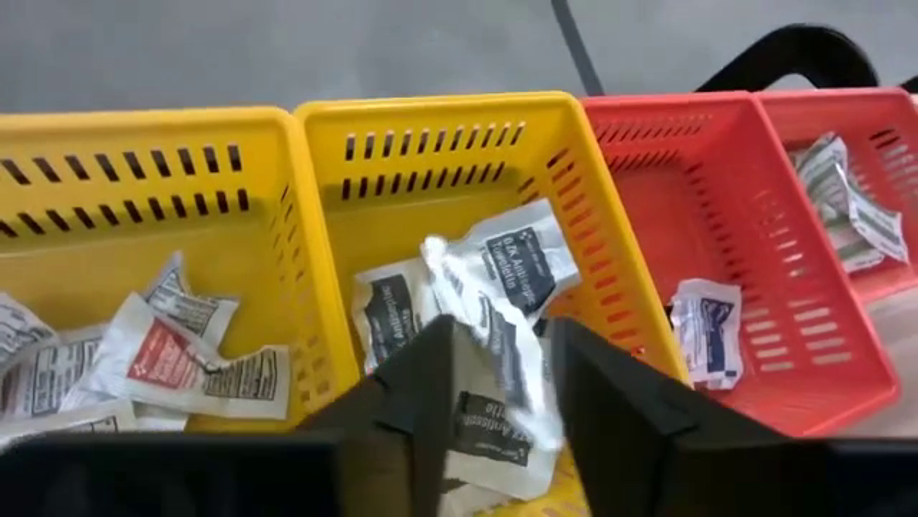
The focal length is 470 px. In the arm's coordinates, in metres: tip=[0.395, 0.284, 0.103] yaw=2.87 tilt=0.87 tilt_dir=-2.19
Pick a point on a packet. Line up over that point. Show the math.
Packet: pixel (158, 366)
Going straight down, the gripper lands at: (412, 396)
Gap right in the image: about -0.084 m
Gap up in the image: about 0.004 m
Image right, in the arm's axes = (cos(yaw), sin(yaw)) = (cos(2.87), sin(2.87)) = (-0.963, 0.268)
Image up, in the arm's axes = (-sin(yaw), cos(yaw)) = (-0.268, -0.963)
Move = gap right * image right + gap up * image up = -0.084 * (-0.963, 0.268) + 0.004 * (-0.268, -0.963) = (0.080, -0.026) m
New position = tip + move = (0.395, 0.284) + (0.080, -0.026) = (0.475, 0.258) m
Length of the move = sqrt(0.080^2 + (-0.026)^2) = 0.084 m
Already lined up (within 0.02 m)? 0.084 >= 0.02, so no
